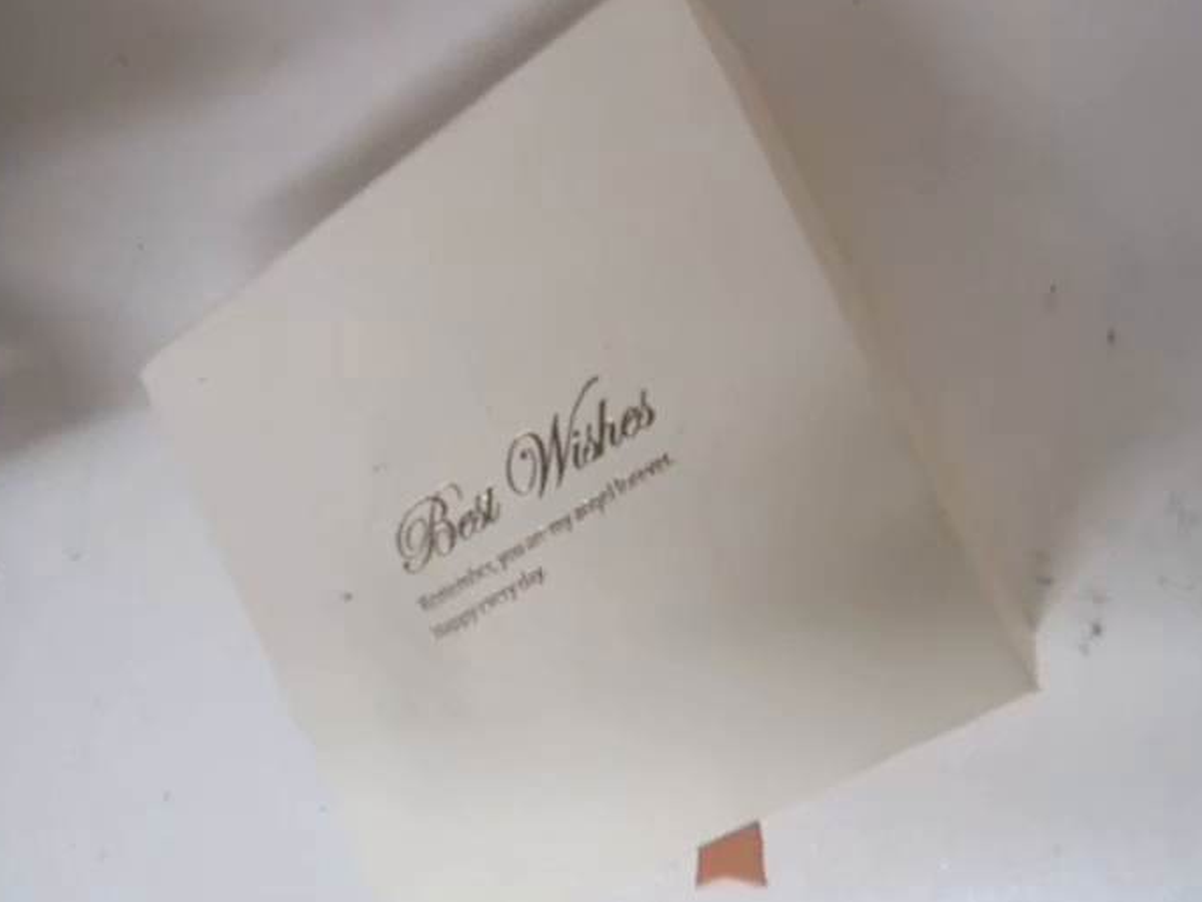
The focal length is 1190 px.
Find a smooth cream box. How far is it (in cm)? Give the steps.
Position in the image: (618, 593)
Endpoints: (402, 161), (733, 829)
Size in the image = sqrt((733 - 402)**2 + (829 - 161)**2) = 746 px
Physical size ~ 8.6 cm
Distance from the camera = focal length * physical size / size in the image = 1190 * 8.6 / 746 = 13.7 cm
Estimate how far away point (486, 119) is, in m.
0.143
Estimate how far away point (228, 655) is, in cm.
20.1
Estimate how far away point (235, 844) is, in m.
0.205
